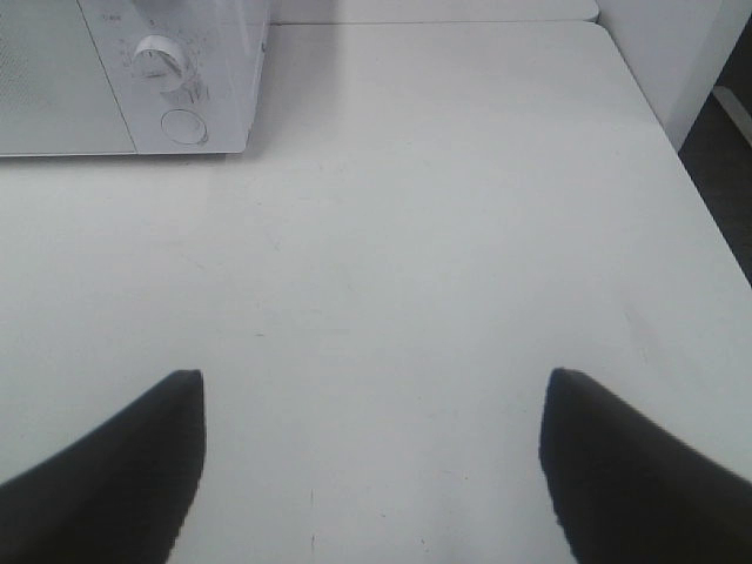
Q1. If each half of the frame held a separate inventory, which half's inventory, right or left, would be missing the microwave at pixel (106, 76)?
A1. Right

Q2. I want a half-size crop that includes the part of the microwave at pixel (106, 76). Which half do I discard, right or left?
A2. Right

